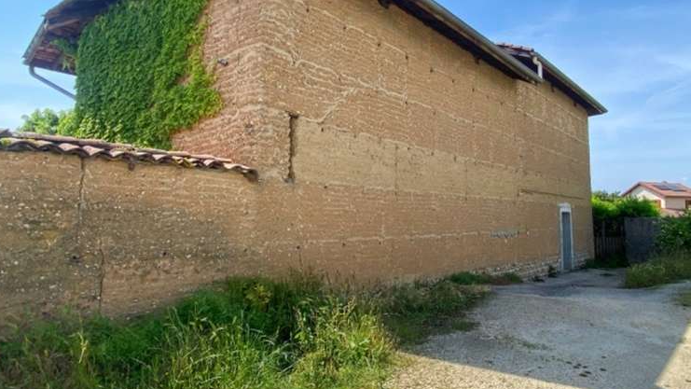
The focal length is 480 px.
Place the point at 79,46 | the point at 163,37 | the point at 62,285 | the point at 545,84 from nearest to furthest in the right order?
the point at 62,285 < the point at 163,37 < the point at 79,46 < the point at 545,84

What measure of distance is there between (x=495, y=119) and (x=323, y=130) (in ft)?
20.2

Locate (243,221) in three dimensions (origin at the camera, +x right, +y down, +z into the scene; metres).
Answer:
(-1.28, 0.34, 6.39)

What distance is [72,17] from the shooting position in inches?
382

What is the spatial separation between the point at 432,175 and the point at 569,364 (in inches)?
204

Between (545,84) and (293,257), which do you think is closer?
(293,257)

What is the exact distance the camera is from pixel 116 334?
4.87 meters

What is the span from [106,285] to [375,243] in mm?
4308

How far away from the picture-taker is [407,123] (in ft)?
30.2

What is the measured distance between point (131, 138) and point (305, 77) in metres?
3.31

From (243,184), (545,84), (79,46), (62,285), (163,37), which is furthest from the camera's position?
(545,84)

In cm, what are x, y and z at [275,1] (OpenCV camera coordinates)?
(-96, -274, 684)

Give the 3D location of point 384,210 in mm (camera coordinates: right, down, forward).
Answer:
(741, 279, 8587)

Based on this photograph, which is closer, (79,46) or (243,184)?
(243,184)

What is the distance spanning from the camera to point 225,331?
4.94 metres

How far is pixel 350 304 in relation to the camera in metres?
5.69

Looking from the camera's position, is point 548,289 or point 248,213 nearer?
point 248,213

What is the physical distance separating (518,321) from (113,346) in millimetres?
5130

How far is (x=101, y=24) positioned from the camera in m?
9.36

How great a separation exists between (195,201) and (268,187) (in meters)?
1.07

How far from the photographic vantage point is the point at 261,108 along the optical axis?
6615mm

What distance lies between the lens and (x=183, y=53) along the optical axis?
7.78 metres

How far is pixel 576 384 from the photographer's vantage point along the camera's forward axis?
4.61 m
